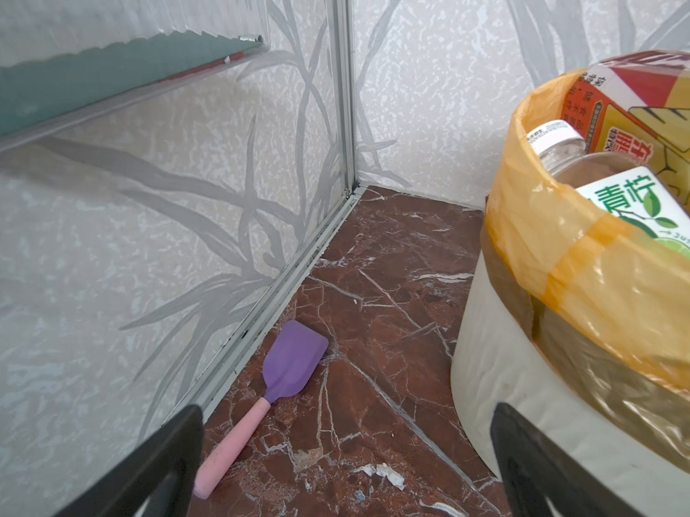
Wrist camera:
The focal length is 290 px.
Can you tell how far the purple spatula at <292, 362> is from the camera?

Roughly 385 millimeters.

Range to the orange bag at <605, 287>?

Roughly 108 millimeters.

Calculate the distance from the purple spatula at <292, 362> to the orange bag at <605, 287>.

Roughly 345 millimeters.

